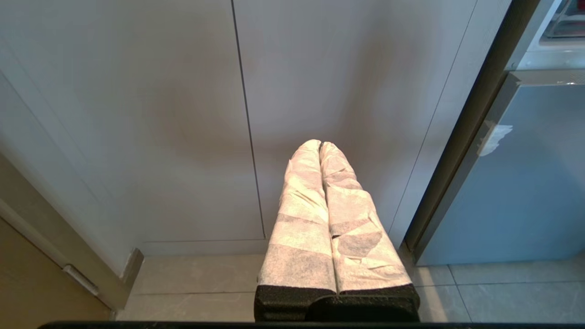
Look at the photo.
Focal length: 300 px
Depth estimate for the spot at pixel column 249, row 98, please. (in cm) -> About 69.1 cm.
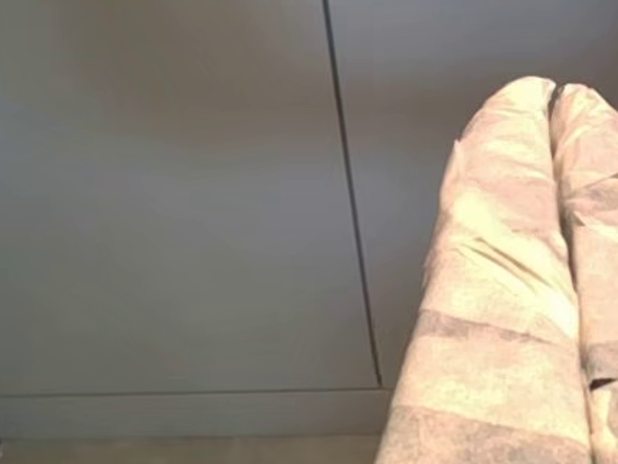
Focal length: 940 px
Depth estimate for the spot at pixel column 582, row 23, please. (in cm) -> About 71.6 cm.
